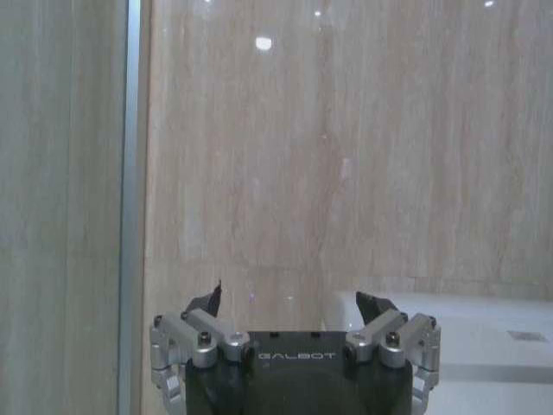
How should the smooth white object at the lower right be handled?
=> It should be handled gently and without knocking it, so that its smooth surface is not scratched or chipped.
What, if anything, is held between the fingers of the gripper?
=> Nothing is visibly held between the gripper's fingers.
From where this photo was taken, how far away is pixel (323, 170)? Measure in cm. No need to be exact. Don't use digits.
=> Fifty-eight centimetres
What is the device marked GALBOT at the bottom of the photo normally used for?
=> It is normally used by a robot to grasp and move objects.
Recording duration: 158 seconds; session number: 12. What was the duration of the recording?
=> 158 seconds
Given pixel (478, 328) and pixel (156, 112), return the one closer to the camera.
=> Pixel (478, 328)
